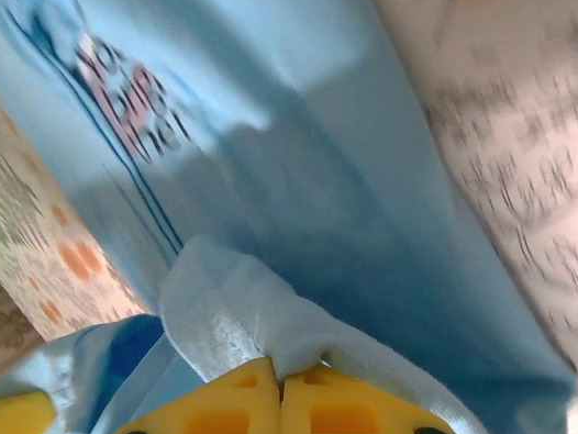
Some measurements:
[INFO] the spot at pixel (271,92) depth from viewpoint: 13.9 cm.
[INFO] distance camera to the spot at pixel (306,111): 13.5 cm.
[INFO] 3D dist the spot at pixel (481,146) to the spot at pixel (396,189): 2.7 cm.
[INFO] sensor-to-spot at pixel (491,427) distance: 14.7 cm.
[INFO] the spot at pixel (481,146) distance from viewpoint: 11.4 cm.
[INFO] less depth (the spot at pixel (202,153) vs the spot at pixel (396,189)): The spot at pixel (396,189).
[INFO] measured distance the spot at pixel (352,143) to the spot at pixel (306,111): 1.8 cm.
